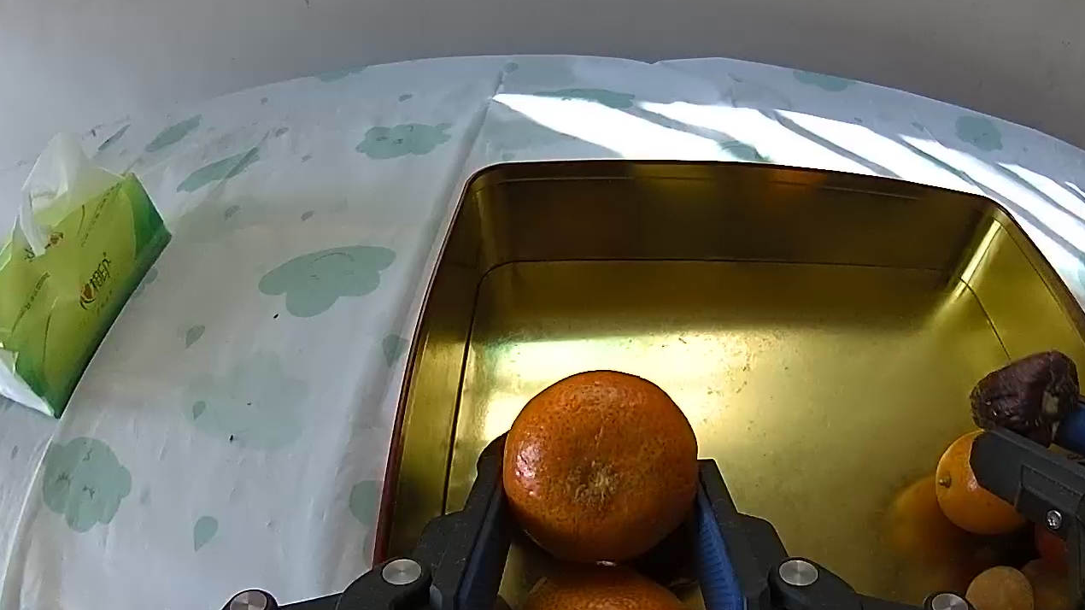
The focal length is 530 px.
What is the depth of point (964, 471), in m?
0.130
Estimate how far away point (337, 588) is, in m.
0.128
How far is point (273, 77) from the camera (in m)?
0.504
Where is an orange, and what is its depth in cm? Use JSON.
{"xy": [601, 452], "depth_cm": 9.5}
